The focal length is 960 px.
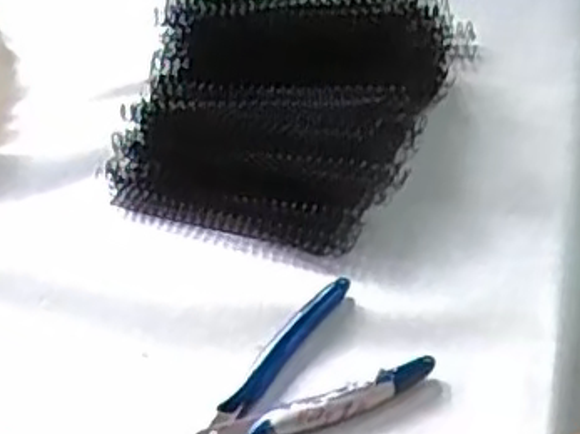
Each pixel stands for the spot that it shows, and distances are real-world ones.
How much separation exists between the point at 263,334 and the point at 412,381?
0.080m

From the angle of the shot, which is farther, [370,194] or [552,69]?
[552,69]

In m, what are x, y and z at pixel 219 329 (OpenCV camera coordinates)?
(-0.035, 0.056, 0.485)

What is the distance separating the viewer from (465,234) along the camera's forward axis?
0.518 metres

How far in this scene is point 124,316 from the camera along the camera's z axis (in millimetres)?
500

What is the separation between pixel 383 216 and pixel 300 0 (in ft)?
0.460

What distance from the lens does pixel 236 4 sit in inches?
22.49

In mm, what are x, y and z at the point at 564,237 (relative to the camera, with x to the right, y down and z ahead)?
(146, 11, 513)

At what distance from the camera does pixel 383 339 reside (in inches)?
18.36

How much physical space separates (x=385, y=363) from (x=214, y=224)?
0.139 m

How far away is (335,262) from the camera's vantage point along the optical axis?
514 mm

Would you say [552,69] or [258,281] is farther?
[552,69]

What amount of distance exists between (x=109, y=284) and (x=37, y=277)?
41mm

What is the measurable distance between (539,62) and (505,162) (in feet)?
0.374

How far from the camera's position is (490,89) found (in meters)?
0.604

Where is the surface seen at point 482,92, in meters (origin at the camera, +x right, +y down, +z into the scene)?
(0.122, -0.079, 0.605)

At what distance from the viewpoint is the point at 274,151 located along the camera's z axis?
52.9 cm

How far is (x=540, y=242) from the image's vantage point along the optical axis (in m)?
0.510

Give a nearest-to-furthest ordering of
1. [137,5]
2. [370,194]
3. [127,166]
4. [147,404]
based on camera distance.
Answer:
1. [147,404]
2. [370,194]
3. [127,166]
4. [137,5]

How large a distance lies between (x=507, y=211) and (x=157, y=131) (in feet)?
0.671

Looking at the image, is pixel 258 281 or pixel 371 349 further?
pixel 258 281

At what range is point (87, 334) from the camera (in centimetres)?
49.5

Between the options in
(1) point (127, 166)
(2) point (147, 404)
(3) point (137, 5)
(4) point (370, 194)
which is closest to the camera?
(2) point (147, 404)
